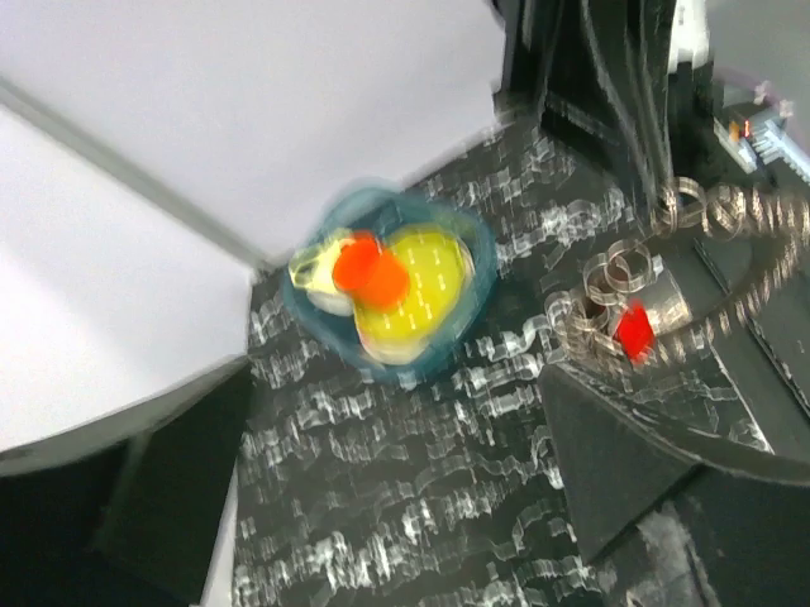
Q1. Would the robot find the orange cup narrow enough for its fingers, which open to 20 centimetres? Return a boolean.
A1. True

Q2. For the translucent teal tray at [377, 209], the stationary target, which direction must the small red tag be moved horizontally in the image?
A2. Left.

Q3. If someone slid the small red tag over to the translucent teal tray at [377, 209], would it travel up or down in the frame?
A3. Up.

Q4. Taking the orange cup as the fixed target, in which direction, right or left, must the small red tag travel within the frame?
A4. Left.

